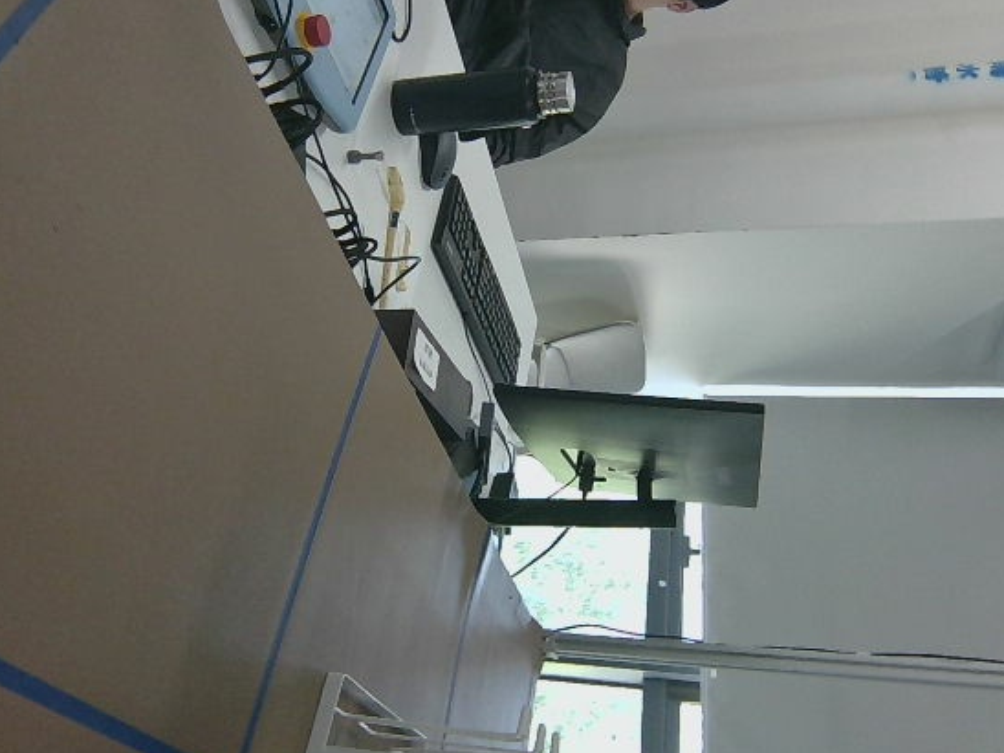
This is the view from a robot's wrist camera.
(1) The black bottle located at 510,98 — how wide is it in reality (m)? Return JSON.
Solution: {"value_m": 0.070}
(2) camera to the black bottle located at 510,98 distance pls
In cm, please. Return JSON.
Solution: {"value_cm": 103.9}
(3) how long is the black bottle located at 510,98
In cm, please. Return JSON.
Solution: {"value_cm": 22.8}
